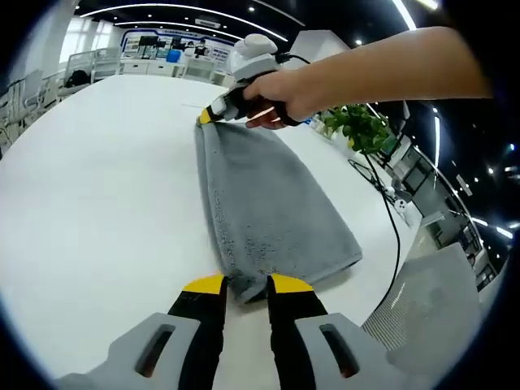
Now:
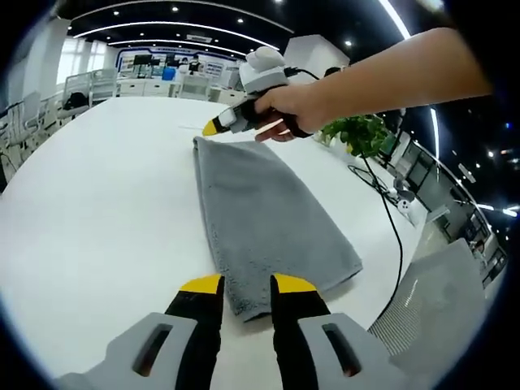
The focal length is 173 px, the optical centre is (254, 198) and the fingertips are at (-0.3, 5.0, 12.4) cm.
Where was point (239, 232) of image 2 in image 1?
[241, 211]
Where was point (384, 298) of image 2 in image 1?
[381, 292]
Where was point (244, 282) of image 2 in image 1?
[244, 259]
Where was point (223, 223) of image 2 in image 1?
[225, 198]
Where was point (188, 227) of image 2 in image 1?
[189, 210]
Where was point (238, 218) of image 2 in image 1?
[240, 197]
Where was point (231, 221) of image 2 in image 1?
[232, 200]
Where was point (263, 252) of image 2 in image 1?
[263, 230]
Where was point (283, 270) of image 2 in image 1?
[284, 250]
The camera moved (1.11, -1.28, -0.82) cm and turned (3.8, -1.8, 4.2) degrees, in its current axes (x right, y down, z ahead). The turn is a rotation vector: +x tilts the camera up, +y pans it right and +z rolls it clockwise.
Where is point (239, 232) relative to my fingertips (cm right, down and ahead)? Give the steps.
In image 1: (241, 211)
Lens distortion: small
Without the rotation = (241, 211) rotated by (-3.8, 1.8, -4.2) degrees = (248, 223)
Parallax in x = 248 − 239 = 9 px, too small to triangulate
Estimated depth ≈ 18.8 cm
Right of the camera = (x − centre x) × depth / focal length = (239 − 254) × 18.8 / 173 = -1.6 cm
Down from the camera = (y − centre y) × depth / focal length = (232 − 198) × 18.8 / 173 = 3.7 cm
From the fingertips = (right, down, depth) − fingertips = (-1.6, 3.7, 18.8) − (-0.3, 5.0, 12.4) = (-1.3, -1.3, 6.4) cm
Is that point where the fingertips would close? no
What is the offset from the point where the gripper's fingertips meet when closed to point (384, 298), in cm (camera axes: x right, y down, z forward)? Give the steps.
In image 1: (381, 292)
Lens distortion: large, but it has little effect on this depth
Without the rotation = (381, 292) rotated by (-3.8, 1.8, -4.2) degrees = (402, 300)
Parallax in x = 402 − 384 = 18 px
Pixels from centre = 402 − 254 = 148 px
Depth = (focal length × move right − pixels from centre × move ahead) / parallax = (173 × 1.11 − 148 × (-0.82)) / 18 = (192.03 − (-121.36)) / 18 = 313.39 / 18 = 17.4 cm
Right of the camera ≈ 20.1 cm
Down from the camera ≈ 15.4 cm
From the fingertips = (right, down, depth) − fingertips = (20.1, 15.4, 17.4) − (-0.3, 5.0, 12.4) = (20.4, 10.4, 5.0) cm
Is that point where the fingertips would close? no
